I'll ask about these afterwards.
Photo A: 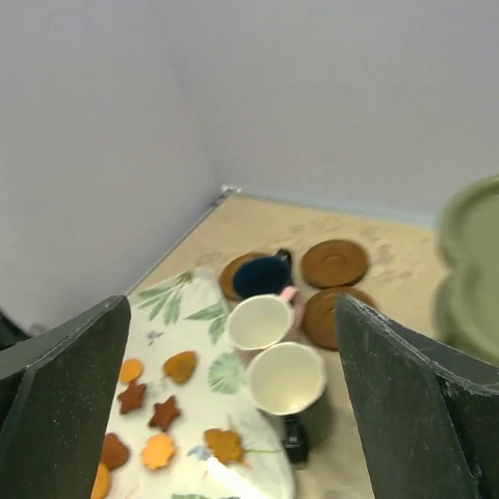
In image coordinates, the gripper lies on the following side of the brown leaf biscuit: right.
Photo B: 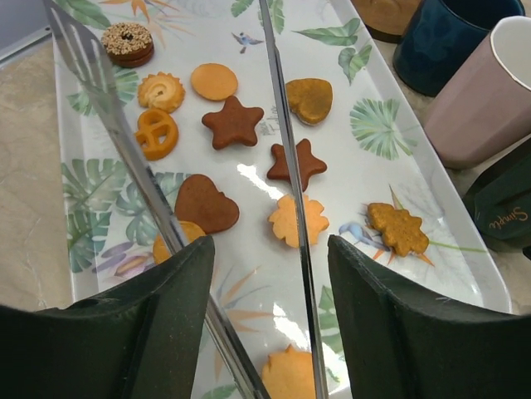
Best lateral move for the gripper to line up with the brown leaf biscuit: right.
